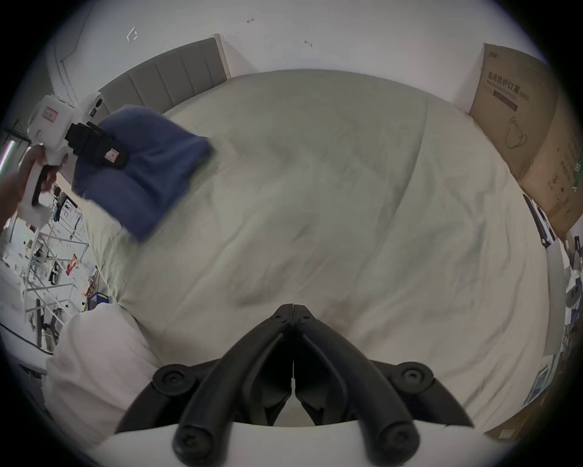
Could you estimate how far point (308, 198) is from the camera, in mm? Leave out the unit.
181
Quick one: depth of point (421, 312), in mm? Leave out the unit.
113
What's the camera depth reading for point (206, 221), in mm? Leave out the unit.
184
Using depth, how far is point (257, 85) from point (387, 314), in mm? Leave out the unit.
774
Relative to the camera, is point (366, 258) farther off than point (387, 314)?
Yes
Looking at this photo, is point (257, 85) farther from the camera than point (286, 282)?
Yes
